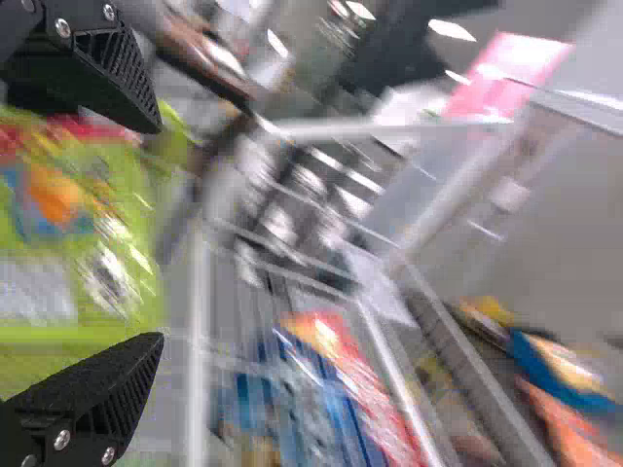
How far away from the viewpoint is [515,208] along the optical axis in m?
1.492

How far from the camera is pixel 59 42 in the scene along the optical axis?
104mm

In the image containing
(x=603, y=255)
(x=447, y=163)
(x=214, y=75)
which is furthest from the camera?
(x=447, y=163)

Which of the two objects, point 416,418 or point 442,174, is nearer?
point 416,418

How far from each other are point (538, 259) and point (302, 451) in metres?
1.432

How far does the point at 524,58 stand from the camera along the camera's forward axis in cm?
189.1

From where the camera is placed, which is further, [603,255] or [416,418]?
[603,255]

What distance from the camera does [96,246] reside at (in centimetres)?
35.6

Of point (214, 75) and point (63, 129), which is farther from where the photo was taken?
point (214, 75)

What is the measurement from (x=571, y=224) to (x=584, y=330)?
19.85 inches

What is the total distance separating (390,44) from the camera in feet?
5.378

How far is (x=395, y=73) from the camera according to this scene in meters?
1.691

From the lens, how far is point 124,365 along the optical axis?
12.4cm

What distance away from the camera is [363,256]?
2029mm

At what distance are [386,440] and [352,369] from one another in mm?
85

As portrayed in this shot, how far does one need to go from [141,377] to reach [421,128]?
401 millimetres

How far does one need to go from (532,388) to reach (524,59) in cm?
158.6

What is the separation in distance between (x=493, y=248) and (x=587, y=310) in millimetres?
483

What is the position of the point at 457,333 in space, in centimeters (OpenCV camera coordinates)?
(44.6, 32.4, 120.9)

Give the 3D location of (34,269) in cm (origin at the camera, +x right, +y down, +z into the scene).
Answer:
(-23.2, 3.2, 31.4)

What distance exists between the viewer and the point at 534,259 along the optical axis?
1.498m

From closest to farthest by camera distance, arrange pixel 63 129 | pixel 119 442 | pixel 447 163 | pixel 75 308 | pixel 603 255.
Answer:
pixel 119 442 < pixel 75 308 < pixel 63 129 < pixel 603 255 < pixel 447 163

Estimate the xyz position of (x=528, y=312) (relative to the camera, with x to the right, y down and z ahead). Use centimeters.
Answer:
(86.8, 33.5, 155.9)
